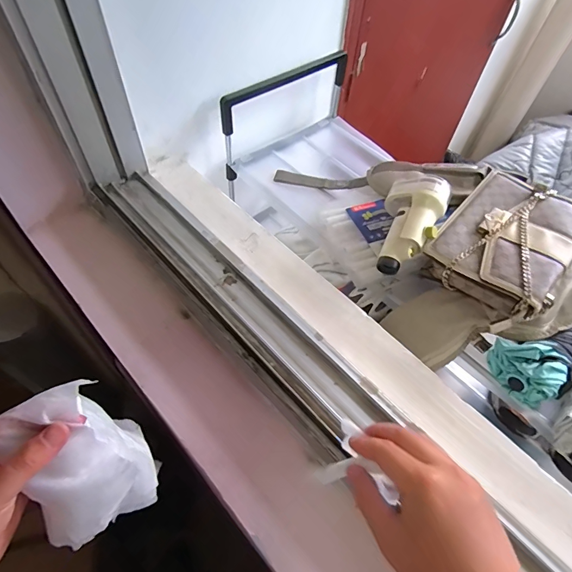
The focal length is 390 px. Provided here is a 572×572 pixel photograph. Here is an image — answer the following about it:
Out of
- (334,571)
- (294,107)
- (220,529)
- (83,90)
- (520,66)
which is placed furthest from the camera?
(520,66)

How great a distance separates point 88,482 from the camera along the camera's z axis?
289 millimetres

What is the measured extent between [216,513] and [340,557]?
0.834 metres

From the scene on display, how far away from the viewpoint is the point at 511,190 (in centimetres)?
57.8

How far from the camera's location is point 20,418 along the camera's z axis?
277 millimetres

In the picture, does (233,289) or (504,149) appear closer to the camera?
(233,289)

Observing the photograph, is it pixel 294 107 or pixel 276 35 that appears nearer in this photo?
pixel 276 35

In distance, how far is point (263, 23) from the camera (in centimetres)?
62.2

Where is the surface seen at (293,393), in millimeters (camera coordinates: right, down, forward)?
(7, 113, 409)

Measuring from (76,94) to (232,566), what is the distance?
111.2 centimetres

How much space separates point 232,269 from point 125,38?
0.313m

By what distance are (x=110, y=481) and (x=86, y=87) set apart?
0.458m

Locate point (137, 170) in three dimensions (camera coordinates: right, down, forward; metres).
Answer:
(-0.224, -0.175, 0.589)

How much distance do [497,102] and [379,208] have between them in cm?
123.9

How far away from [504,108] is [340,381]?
5.090 feet

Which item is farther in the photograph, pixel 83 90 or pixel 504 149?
pixel 504 149

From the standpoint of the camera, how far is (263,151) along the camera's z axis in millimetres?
769

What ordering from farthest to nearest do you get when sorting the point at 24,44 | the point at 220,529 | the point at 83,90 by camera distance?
the point at 220,529, the point at 83,90, the point at 24,44

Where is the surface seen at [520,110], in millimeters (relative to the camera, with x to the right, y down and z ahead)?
(901, -673, 1481)

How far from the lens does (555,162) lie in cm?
131.3

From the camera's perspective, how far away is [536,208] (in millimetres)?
540

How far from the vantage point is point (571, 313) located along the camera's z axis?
0.501 metres

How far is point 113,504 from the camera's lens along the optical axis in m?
0.304
